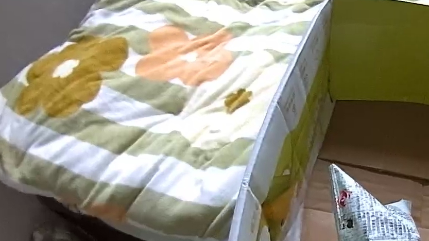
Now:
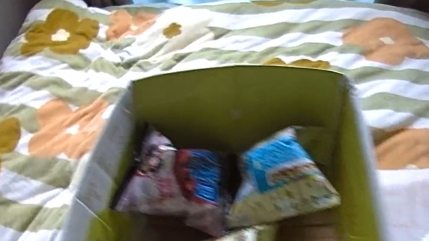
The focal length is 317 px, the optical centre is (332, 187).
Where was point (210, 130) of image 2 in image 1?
[404, 70]
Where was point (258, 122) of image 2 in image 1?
out of view
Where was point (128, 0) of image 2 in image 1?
out of view
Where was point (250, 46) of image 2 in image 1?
hidden
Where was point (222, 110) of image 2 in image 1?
[423, 51]
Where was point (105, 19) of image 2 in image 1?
out of view
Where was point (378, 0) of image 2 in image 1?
out of view
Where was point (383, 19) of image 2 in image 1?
out of view
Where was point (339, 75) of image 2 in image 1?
out of view
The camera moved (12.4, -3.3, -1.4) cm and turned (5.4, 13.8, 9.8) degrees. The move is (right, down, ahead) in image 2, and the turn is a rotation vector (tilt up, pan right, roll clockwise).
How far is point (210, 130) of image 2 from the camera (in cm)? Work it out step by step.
Match in image 1: (404, 70)
Lens distortion: too large to triangulate
Depth by eye: about 35.5 cm
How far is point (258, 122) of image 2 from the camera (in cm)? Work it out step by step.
Match in image 1: out of view, so can't triangulate
Depth by eye: about 36.4 cm
